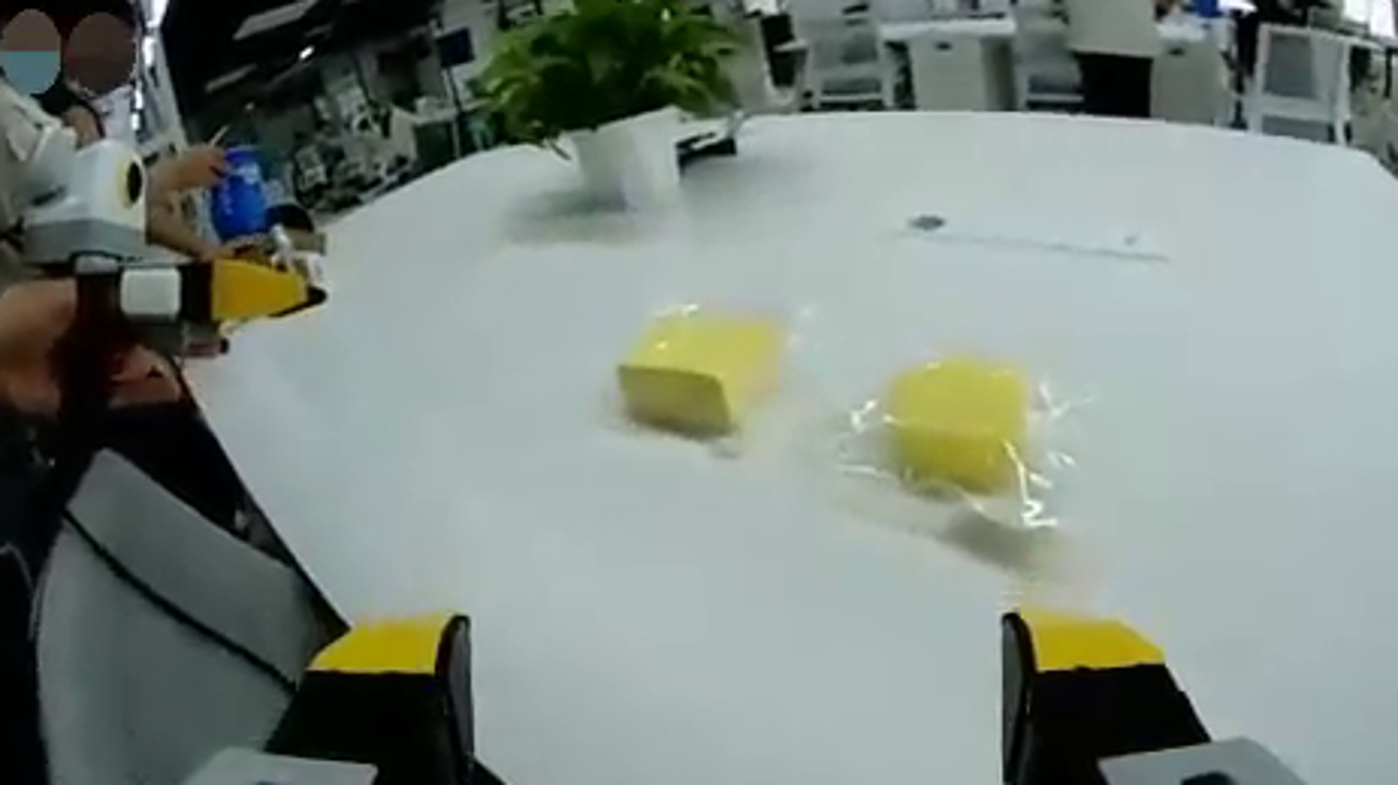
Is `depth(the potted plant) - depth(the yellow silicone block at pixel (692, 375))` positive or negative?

positive

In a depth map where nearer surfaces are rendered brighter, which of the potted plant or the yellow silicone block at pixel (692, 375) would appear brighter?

the yellow silicone block

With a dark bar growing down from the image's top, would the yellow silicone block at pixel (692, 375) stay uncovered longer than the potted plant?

yes

